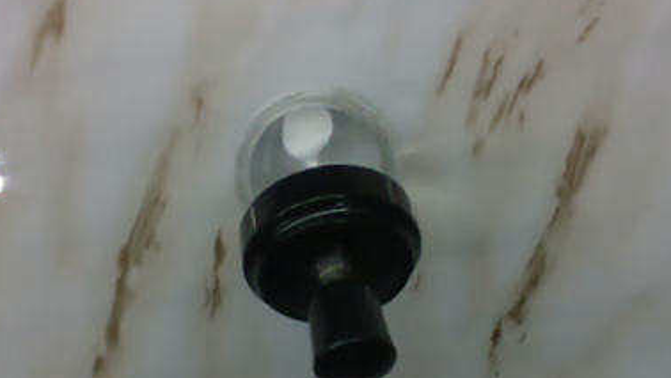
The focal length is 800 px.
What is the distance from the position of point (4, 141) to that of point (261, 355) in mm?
170

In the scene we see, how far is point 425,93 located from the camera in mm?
387

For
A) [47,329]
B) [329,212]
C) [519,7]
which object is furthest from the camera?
[47,329]

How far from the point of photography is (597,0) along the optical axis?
1.234 ft

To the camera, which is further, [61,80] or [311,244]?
[61,80]

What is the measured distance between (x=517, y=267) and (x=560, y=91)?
0.086 m

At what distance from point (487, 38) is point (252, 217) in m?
0.167

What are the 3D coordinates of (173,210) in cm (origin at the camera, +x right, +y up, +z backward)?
(-8.2, -1.1, -40.3)

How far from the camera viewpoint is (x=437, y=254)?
393 millimetres

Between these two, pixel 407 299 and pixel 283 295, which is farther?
pixel 407 299

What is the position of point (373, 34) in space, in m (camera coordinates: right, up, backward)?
(0.018, 0.073, -0.386)

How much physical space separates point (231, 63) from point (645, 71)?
7.65 inches

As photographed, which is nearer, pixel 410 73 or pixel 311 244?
pixel 311 244

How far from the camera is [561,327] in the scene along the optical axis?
390 millimetres

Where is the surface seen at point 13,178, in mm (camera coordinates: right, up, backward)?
(-164, 5, -409)

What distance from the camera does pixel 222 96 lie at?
39.5cm

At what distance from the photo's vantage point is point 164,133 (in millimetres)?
400

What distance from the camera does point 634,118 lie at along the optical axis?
38.0cm

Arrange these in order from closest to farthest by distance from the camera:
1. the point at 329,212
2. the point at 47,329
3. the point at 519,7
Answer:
the point at 329,212
the point at 519,7
the point at 47,329

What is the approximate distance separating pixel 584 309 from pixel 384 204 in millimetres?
169

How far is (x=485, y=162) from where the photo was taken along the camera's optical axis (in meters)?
0.387

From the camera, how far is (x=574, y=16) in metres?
0.378

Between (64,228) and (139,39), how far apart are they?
0.337 ft
